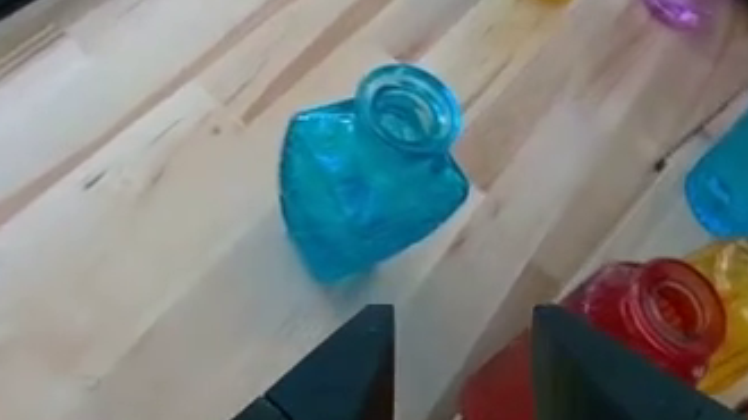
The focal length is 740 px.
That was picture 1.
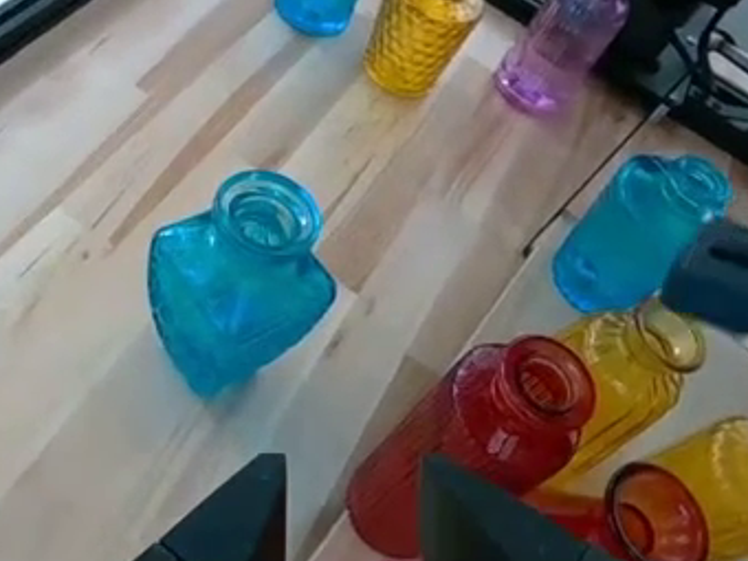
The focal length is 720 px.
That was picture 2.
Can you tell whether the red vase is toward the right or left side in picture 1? Right.
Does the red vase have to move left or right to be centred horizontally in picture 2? Left.
